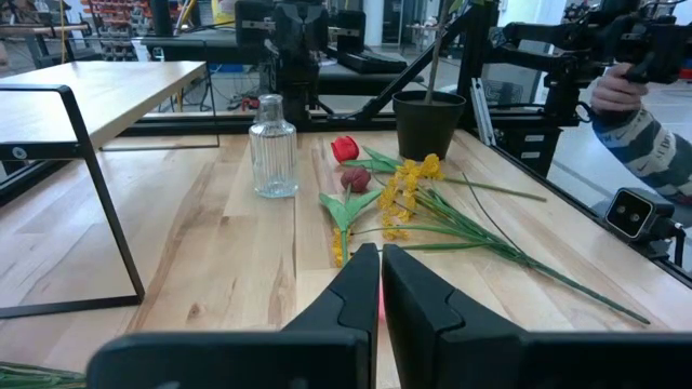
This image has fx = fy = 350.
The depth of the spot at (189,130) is 722 millimeters.
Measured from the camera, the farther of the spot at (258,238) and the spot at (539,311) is the spot at (258,238).
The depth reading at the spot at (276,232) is 434 millimeters.
